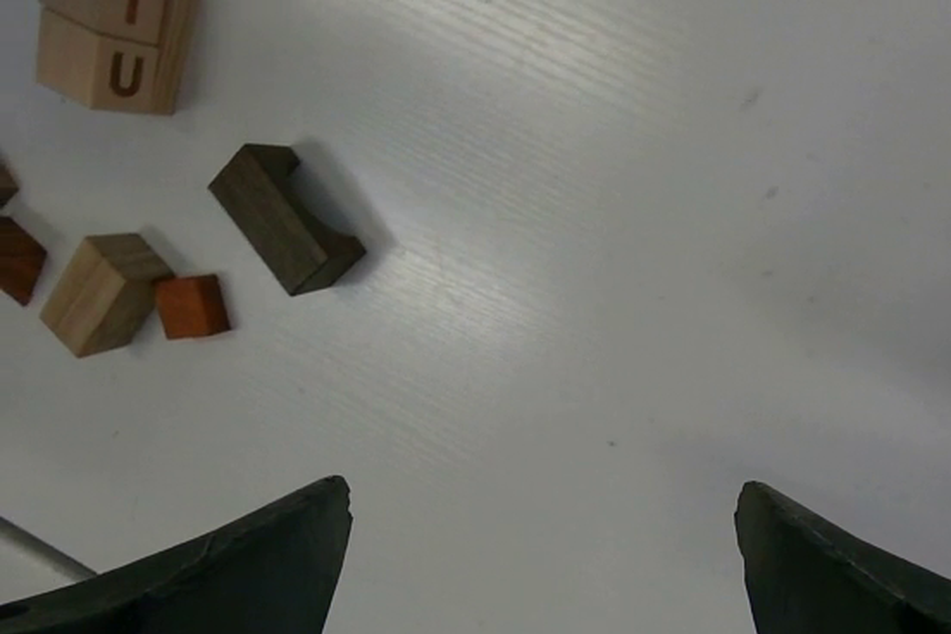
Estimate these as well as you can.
Query: In a Cartesian frame with y pointing up over the image, would subtracting the y of the tan block at <109, 73> from the y of the small reddish block at <190, 302> give a positive or negative number?
Result: negative
Query: For a person standing where the camera is and facing the same way, which hand, right or left, is farther from the small reddish block at <190, 302>?
Result: right
Query: When the wrist drifts left in the image from above the dark brown block at <304, 250>, is it going toward or away from the tan block at <109, 73>?
Result: toward
Query: In the camera's view, should the gripper head left or right to get from the tan block at <109, 73> to the dark brown block at <304, 250>?
Result: right
Query: Trimming the image upward from its lower edge, which of the dark brown block at <304, 250> or the tan block at <109, 73> is the last to be trimmed off?
Result: the tan block
